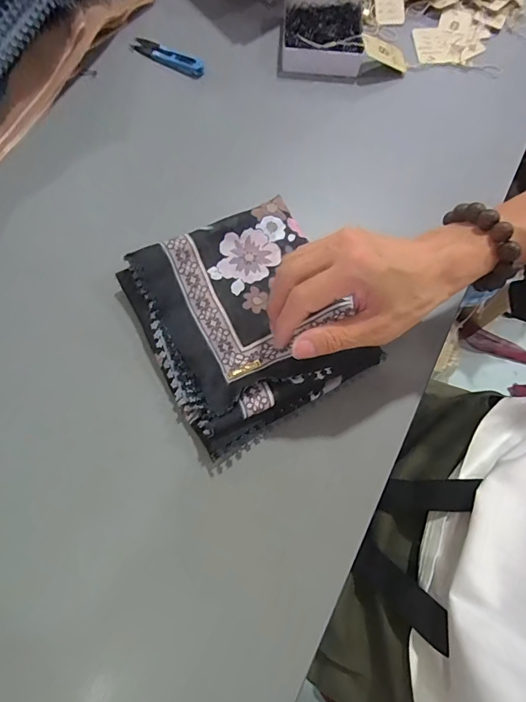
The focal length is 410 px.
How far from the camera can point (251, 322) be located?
0.37m

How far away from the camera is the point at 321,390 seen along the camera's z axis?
0.36 metres

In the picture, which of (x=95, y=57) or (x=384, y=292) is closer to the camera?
(x=384, y=292)

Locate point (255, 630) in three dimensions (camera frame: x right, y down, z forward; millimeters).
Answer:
(-7, 241, 353)

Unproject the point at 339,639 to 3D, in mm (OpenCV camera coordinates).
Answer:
(80, 301, 427)

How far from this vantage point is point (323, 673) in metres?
0.44

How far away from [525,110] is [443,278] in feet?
1.40

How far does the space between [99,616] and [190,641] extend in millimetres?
78

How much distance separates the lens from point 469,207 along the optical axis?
30.9 centimetres

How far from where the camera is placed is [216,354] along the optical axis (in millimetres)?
360

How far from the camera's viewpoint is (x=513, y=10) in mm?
568

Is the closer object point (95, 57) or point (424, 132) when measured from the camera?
point (95, 57)

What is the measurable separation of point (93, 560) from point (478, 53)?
2.430 feet

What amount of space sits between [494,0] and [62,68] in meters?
0.58

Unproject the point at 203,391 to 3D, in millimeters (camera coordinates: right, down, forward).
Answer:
(-49, 34, 339)

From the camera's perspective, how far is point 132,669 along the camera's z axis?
313 millimetres

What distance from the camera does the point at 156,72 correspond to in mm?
504

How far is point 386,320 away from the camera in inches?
11.35

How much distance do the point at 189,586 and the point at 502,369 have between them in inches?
41.98

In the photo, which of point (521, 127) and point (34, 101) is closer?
point (34, 101)

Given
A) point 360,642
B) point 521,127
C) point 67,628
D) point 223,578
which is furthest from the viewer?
point 521,127

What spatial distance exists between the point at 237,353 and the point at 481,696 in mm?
302

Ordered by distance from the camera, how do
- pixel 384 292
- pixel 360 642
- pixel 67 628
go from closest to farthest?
pixel 384 292
pixel 67 628
pixel 360 642
